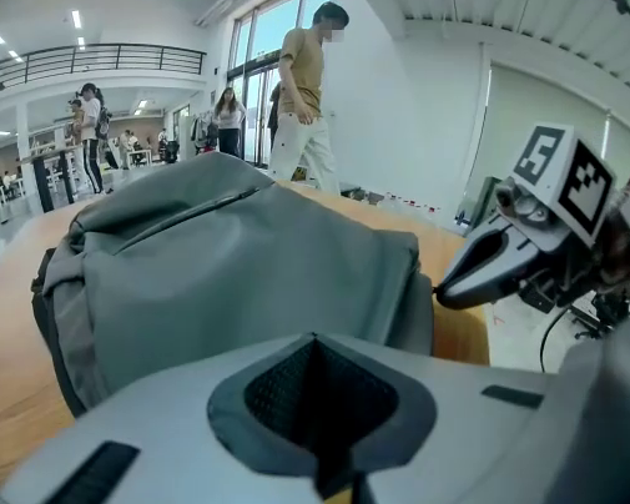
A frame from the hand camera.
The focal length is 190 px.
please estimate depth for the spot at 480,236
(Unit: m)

0.16

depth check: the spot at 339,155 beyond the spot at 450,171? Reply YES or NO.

YES.

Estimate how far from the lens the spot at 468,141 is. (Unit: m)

1.66

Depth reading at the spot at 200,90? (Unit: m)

3.62

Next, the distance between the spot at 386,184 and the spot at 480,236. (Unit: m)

2.58

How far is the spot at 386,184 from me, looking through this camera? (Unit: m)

2.43

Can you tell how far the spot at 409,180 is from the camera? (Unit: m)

2.24

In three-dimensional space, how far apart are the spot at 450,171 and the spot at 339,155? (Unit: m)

1.56

